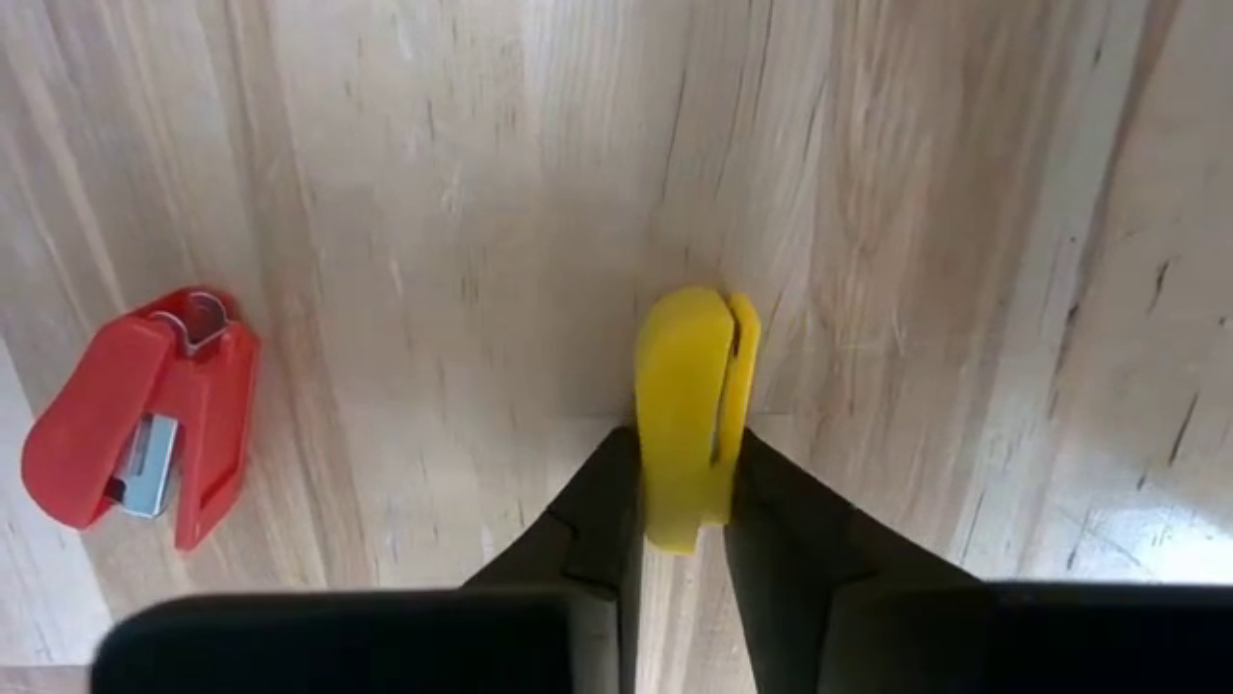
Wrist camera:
Edge to edge, how wide is the small yellow stapler, in cm? Just the number.
Answer:
1.6
Where along the depth axis is the small yellow stapler, counting from the camera, in cm? Just the number.
Answer:
9.2
